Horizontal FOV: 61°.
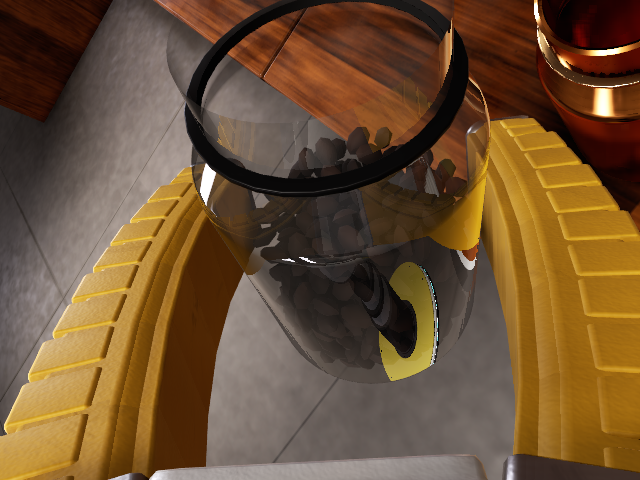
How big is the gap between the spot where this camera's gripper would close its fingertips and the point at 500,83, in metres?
0.169

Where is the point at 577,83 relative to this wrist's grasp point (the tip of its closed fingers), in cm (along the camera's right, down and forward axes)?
(7.5, -3.6, 1.4)

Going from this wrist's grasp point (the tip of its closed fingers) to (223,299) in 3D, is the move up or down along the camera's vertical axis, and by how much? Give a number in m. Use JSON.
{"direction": "down", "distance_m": 0.032}

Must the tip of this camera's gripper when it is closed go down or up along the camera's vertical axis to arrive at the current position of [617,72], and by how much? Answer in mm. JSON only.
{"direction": "up", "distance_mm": 37}

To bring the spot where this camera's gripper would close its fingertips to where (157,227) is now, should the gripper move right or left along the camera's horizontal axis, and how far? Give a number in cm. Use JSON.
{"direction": "left", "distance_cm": 5.1}

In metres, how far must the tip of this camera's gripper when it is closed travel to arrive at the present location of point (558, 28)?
0.118

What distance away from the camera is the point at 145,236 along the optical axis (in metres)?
0.128

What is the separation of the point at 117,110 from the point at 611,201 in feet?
8.014

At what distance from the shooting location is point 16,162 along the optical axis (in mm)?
2776

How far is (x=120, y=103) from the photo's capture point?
7.549 feet

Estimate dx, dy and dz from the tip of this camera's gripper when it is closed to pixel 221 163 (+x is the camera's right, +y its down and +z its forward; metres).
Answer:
(-0.030, 0.002, -0.063)

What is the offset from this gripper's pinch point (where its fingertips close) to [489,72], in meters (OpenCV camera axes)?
(0.083, -0.076, 0.133)

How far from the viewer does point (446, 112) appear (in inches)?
3.94

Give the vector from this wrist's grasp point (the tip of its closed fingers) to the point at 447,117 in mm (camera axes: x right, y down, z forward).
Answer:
(12, -6, -68)

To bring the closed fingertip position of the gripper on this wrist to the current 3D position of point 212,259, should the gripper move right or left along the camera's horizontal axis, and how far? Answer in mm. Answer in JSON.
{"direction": "left", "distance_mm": 38}

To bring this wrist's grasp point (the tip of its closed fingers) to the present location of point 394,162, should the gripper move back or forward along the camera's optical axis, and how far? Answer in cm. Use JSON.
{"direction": "back", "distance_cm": 7.1}

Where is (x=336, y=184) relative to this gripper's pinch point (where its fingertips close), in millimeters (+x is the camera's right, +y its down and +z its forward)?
(-8, 6, -71)

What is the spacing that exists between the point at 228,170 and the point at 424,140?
0.121ft

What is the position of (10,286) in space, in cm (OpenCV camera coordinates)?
(-142.8, 21.5, 250.2)
